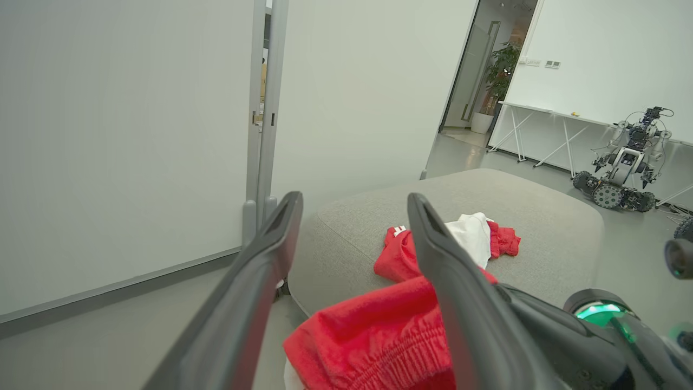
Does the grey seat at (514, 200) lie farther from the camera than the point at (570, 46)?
No.
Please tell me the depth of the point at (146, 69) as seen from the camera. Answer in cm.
52 centimetres from the camera.
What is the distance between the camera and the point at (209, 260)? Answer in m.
0.78 metres.
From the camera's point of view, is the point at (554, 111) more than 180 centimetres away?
Yes.
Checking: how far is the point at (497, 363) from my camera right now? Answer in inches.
Close to 2 inches.
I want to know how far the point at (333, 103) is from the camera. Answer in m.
Roughly 0.87 metres.
